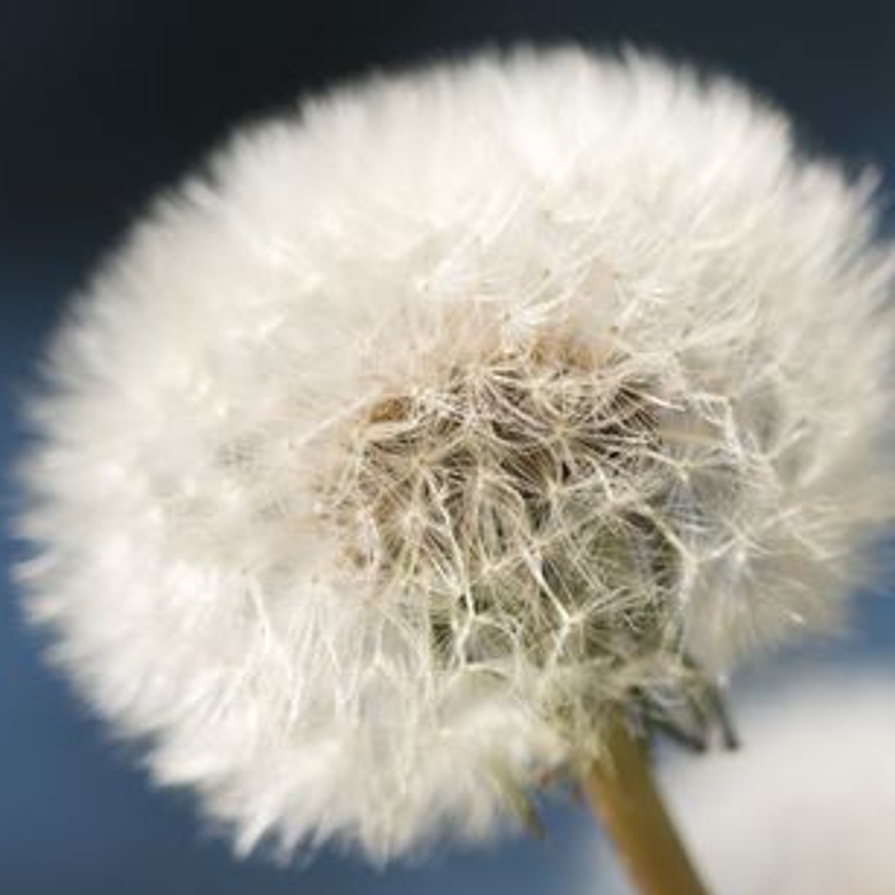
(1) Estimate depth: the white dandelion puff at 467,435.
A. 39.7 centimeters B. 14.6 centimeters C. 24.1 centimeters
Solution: B
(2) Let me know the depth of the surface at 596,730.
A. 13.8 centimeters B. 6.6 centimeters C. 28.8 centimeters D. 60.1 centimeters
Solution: A
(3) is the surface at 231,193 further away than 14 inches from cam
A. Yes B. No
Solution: B
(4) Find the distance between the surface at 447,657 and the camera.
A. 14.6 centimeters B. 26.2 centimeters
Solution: A
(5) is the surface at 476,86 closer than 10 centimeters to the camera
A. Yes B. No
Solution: B
